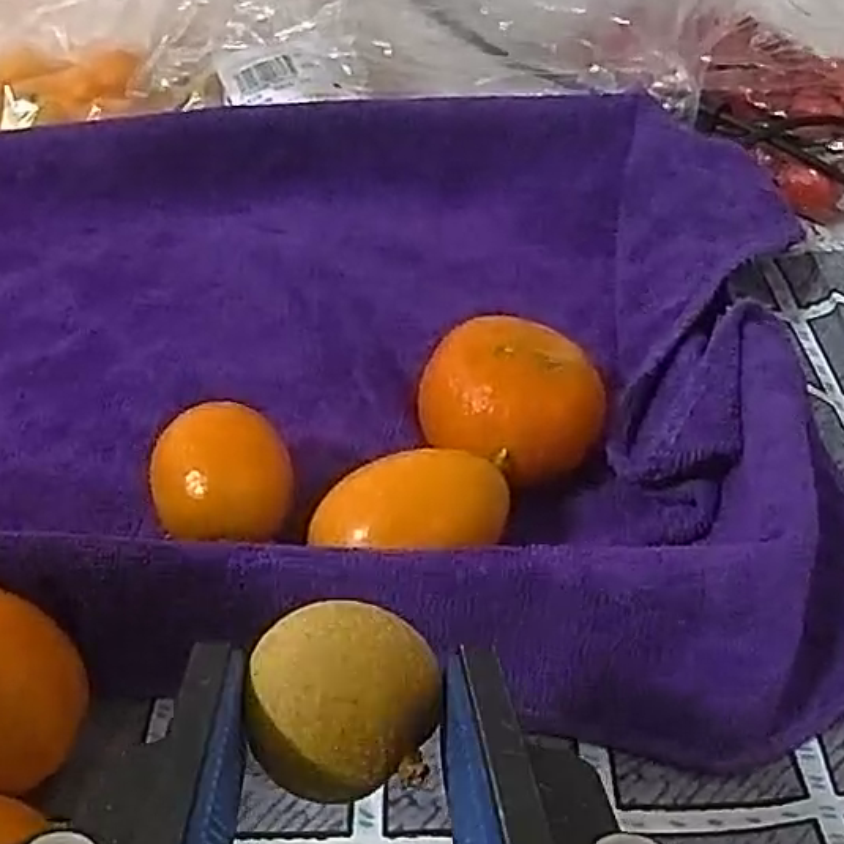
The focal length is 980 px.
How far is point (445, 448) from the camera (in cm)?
21.5
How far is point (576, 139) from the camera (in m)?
0.307
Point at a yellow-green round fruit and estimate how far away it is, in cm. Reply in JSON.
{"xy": [338, 698], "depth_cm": 10.6}
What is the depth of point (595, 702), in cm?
16.8
